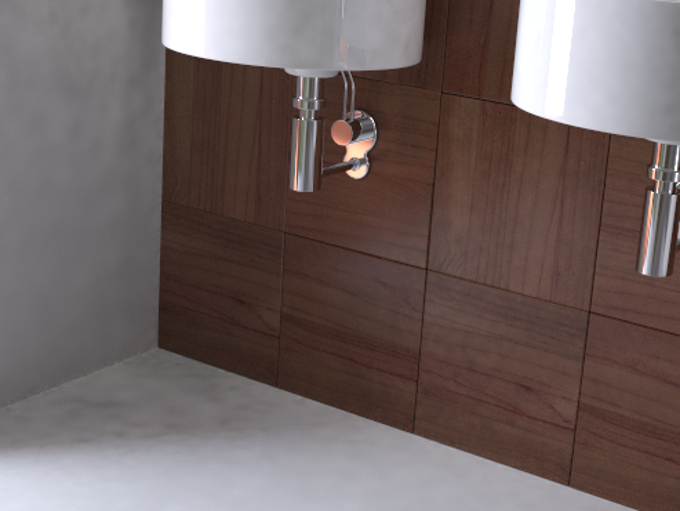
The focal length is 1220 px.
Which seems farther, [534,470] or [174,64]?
[174,64]

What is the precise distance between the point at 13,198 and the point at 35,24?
30 cm

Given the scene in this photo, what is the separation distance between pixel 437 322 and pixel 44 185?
75 cm

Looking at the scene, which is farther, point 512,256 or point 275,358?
point 275,358

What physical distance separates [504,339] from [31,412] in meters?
0.86

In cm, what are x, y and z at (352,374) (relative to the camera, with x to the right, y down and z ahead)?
(2, 22, 231)

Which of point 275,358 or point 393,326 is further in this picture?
point 275,358

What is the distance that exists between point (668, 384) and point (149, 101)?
3.72 feet

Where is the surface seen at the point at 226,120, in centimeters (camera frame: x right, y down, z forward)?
(-22, -26, 236)

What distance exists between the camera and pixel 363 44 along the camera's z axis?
1.80 m

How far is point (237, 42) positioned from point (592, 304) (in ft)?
2.35

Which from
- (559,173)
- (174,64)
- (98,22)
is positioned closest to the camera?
(559,173)

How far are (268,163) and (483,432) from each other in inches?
25.3

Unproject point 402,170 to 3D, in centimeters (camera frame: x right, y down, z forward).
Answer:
(11, -15, 215)

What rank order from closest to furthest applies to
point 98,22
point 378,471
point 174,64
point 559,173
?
point 559,173, point 378,471, point 98,22, point 174,64

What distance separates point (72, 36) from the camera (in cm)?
222

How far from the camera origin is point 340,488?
2.05 m

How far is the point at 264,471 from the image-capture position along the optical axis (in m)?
2.10

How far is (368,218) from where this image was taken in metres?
2.21

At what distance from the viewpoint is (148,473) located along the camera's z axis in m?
2.08

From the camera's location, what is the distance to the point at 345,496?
6.65 feet

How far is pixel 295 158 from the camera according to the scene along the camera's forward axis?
2049 mm

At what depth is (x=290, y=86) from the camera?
2256mm
